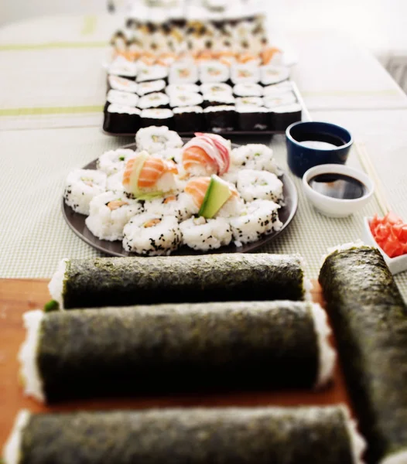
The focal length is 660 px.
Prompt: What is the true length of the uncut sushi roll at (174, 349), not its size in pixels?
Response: roughly 23.4 cm

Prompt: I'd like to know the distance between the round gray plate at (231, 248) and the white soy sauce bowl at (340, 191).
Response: roughly 14.9 cm

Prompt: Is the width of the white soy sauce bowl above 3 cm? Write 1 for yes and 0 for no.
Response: 1

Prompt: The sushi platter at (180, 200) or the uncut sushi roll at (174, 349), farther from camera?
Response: the sushi platter

